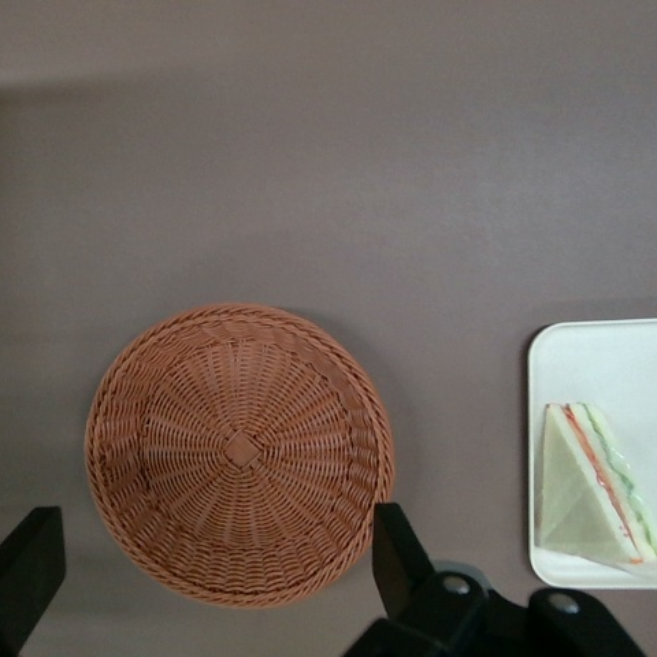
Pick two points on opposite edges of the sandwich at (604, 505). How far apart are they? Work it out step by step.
Physical span ≈ 13.4 cm
Edges: (604, 418), (604, 564)
Apparent span = 564 - 418 = 146 px
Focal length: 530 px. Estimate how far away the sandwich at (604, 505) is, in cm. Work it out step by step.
Distance from the camera = focal length * physical span / apparent span = 530 * 13.4 / 146 = 48.6 cm
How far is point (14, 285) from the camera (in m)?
0.562
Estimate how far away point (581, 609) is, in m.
0.095
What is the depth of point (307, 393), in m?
0.526
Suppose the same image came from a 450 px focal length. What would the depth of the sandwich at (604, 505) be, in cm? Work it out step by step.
Distance from the camera = focal length * physical span / apparent span = 450 * 13.4 / 146 = 41.3 cm
